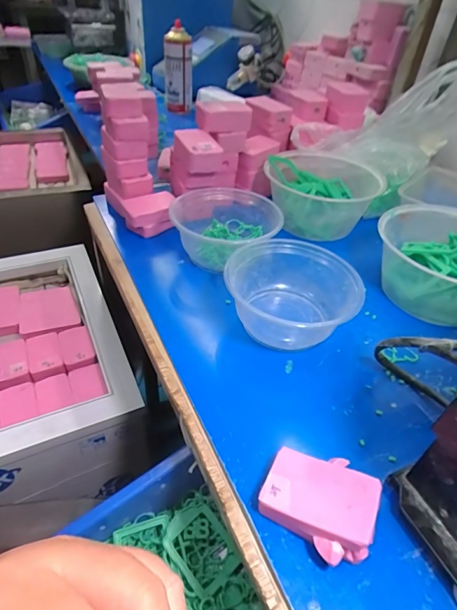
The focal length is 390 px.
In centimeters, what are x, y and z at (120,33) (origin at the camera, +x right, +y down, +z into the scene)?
(-32.6, -82.1, 117.1)

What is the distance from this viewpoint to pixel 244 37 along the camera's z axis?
99.2 cm

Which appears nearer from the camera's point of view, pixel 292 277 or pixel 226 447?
pixel 226 447

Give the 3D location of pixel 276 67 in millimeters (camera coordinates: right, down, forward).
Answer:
(143, -705, 1151)

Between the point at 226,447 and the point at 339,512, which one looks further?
the point at 226,447

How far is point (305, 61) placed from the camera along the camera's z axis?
0.958 m

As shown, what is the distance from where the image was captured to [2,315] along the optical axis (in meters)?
0.634

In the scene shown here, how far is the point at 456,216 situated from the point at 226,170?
12.04 inches

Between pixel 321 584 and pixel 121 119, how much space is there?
51.1 centimetres

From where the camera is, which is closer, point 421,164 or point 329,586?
point 329,586

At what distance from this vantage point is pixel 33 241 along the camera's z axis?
2.529 ft

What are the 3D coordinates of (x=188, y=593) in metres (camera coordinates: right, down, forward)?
(-0.035, 0.254, 0.341)

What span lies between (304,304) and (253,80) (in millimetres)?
836

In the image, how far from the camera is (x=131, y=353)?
115.8 cm

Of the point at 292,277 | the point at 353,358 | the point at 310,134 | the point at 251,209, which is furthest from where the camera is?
the point at 310,134

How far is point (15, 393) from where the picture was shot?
21.16 inches

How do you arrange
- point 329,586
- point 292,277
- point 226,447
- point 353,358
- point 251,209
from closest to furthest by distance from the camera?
1. point 329,586
2. point 226,447
3. point 353,358
4. point 292,277
5. point 251,209

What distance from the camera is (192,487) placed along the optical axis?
1.292 ft

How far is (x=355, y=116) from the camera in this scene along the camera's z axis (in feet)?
2.015

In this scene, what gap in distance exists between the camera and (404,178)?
554mm

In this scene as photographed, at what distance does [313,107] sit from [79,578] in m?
0.675

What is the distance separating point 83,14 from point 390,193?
101.2cm

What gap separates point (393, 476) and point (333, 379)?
0.100 metres
